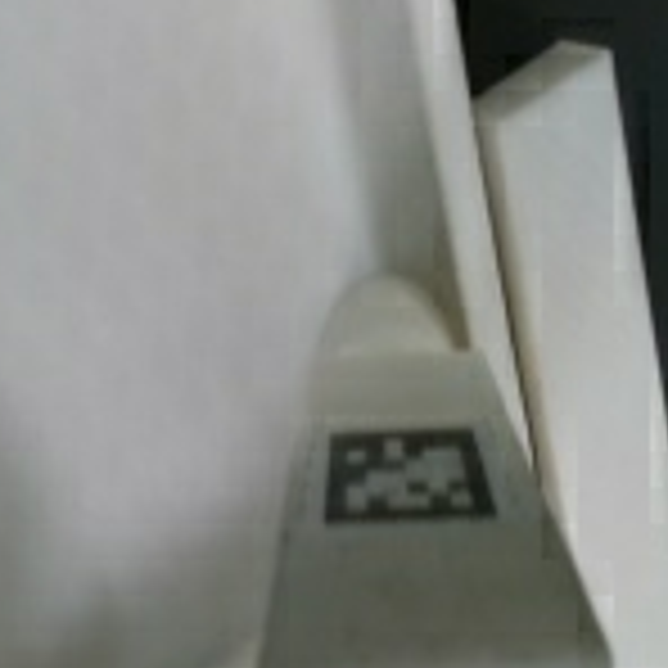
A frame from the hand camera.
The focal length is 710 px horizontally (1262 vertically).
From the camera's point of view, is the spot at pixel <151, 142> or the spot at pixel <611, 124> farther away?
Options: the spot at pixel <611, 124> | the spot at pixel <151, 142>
the spot at pixel <151, 142>
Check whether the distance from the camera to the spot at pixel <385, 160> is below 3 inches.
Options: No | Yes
No
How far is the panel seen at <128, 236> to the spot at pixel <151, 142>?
0.5 inches.
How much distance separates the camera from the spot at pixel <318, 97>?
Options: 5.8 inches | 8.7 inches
5.8 inches
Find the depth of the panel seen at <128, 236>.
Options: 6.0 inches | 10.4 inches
6.0 inches
